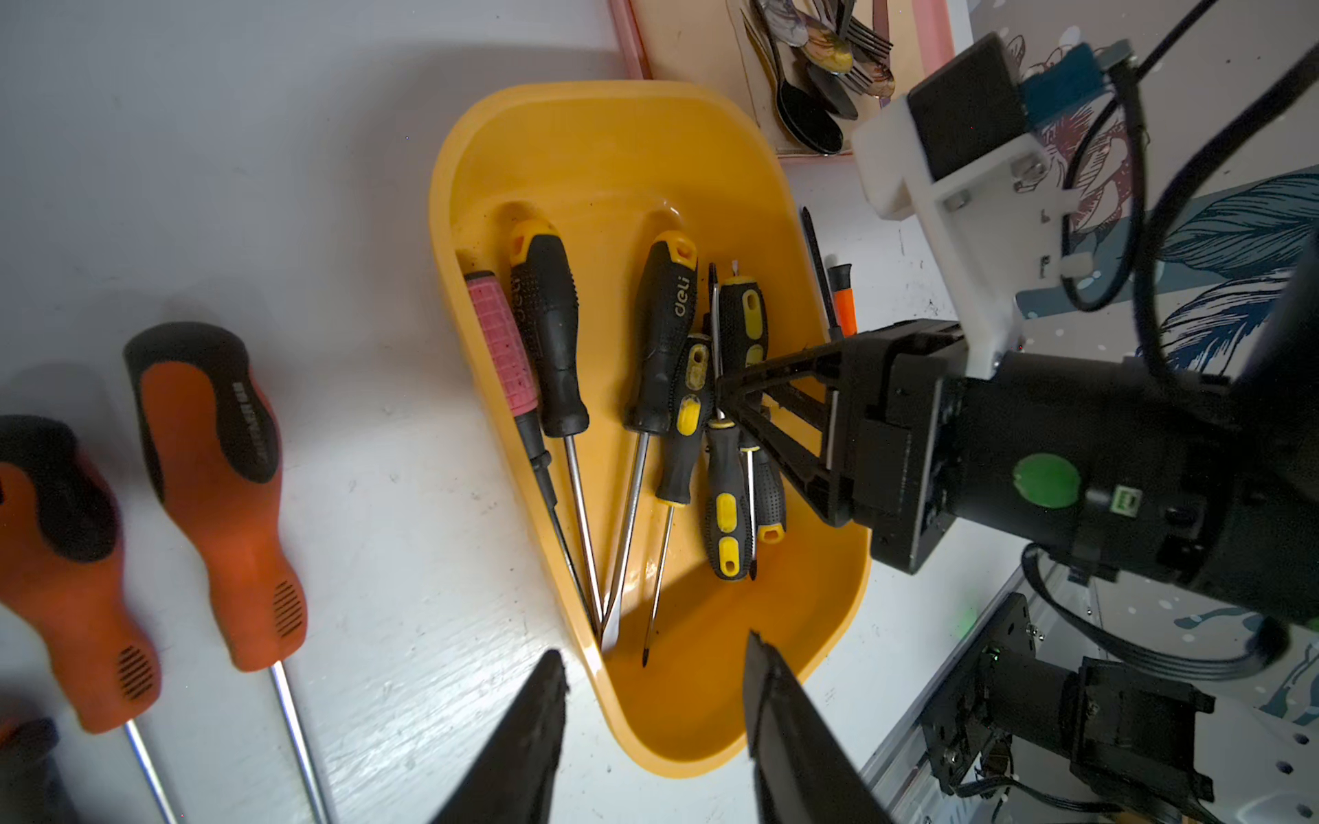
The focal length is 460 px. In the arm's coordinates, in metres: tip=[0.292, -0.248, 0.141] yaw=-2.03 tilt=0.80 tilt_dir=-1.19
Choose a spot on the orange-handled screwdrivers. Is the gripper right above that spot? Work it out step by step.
Orange-handled screwdrivers: pixel (214, 485)
Spot straight below the gripper: (490, 554)
Gap right in the image ≈ -0.085 m
Gap up in the image ≈ 0.033 m
Image right, in the arm's axes = (cos(yaw), sin(yaw)) = (cos(-2.03), sin(-2.03)) = (-0.443, -0.896)
Image up, in the arm's axes = (-sin(yaw), cos(yaw)) = (0.896, -0.443)
Move = gap right × image right + gap up × image up = -0.085 × (-0.443, -0.896) + 0.033 × (0.896, -0.443) = (0.067, 0.062) m
New position = tip + move = (0.292, -0.248) + (0.067, 0.062) = (0.359, -0.186) m
Distance to move = √(0.067² + 0.062²) = 0.091 m
Lined up (within 0.02 m)? 0.091 ≥ 0.02, so no
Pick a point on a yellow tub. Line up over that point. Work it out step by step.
Yellow tub: pixel (607, 143)
Spot straight below the gripper: (490, 554)
Gap right in the image ≈ 0.031 m
Gap up in the image ≈ 0.164 m
Image right, in the arm's axes = (cos(yaw), sin(yaw)) = (cos(-2.03), sin(-2.03)) = (-0.443, -0.896)
Image up, in the arm's axes = (-sin(yaw), cos(yaw)) = (0.896, -0.443)
Move = gap right × image right + gap up × image up = 0.031 × (-0.443, -0.896) + 0.164 × (0.896, -0.443) = (0.133, -0.100) m
New position = tip + move = (0.292, -0.248) + (0.133, -0.100) = (0.425, -0.348) m
Distance to move = √(0.133² + (-0.100)²) = 0.166 m
Lined up before the move (within 0.02 m)? 0.166 ≥ 0.02, so no
